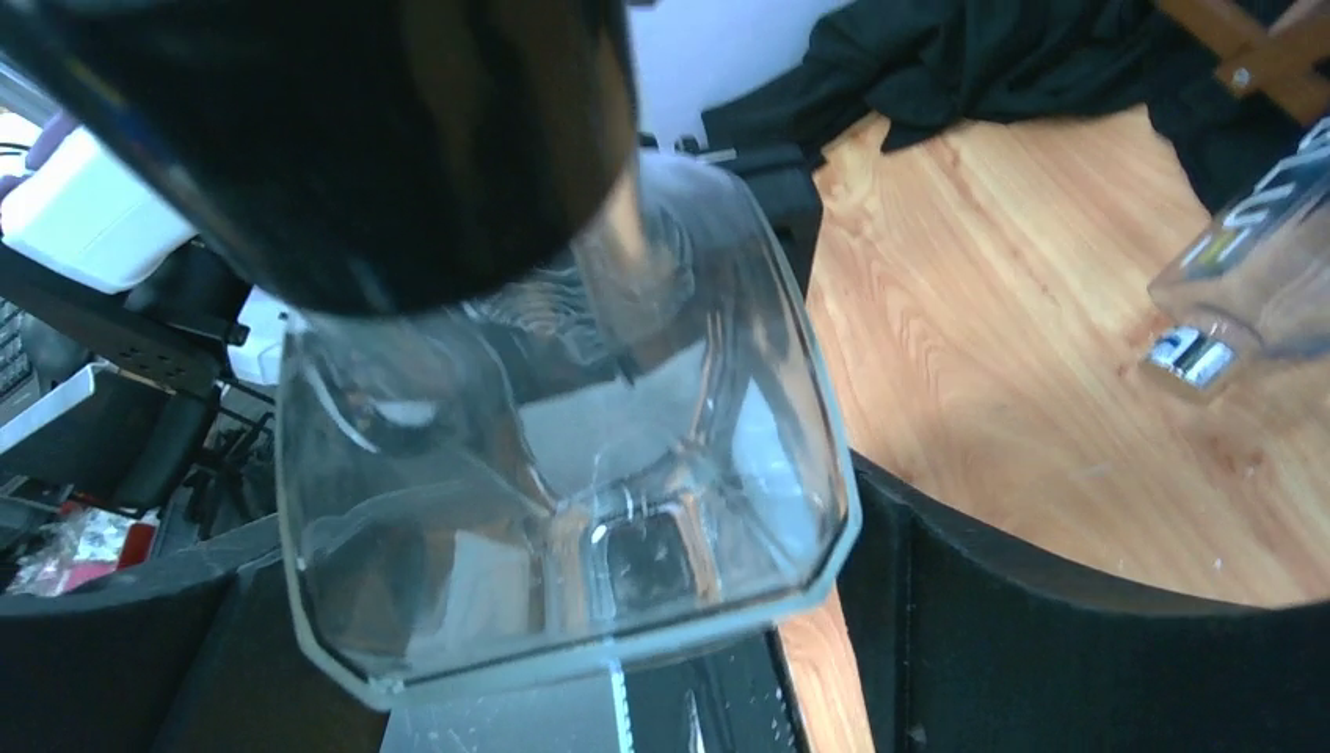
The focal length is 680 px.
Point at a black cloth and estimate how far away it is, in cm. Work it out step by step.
Pixel: (930, 61)
Edges: (763, 86), (1146, 46)
Size in the image = √((1146 − 763)² + (86 − 46)²) = 385 px
True size ≈ 29.3 cm
Depth = focal length × true size ÷ size in the image = 680 × 29.3 ÷ 385 = 51.8 cm
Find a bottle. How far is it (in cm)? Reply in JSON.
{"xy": [1239, 294], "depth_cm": 29.3}
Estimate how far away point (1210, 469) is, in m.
0.349
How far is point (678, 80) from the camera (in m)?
0.628
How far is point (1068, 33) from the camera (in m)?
0.494
